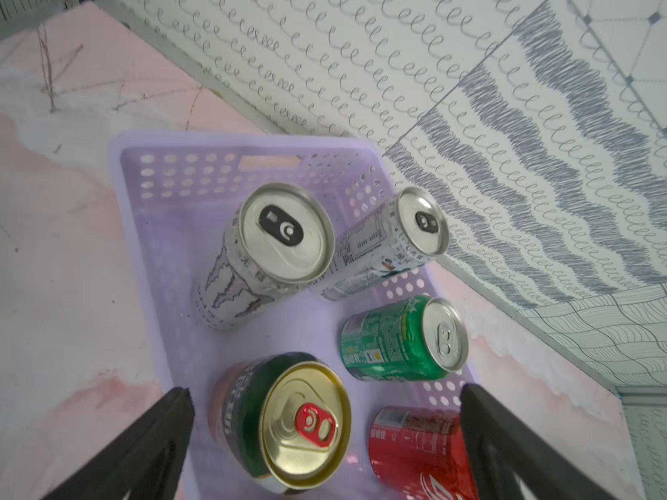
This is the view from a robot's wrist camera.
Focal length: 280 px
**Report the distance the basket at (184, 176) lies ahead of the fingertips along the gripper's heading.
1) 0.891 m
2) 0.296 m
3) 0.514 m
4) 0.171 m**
4

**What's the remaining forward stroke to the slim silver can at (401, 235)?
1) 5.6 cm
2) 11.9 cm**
2

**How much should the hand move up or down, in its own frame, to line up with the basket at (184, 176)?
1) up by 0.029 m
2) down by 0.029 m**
1

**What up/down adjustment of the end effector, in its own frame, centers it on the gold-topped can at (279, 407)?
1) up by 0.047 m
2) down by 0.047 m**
2

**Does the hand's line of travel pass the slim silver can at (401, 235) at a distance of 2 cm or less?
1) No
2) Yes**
1

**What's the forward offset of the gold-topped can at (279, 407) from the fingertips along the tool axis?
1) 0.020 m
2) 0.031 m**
2

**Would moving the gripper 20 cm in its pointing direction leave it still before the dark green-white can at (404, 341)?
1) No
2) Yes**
1

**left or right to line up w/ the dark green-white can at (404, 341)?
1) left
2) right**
2

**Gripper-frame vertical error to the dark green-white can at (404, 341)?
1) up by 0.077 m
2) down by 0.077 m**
2

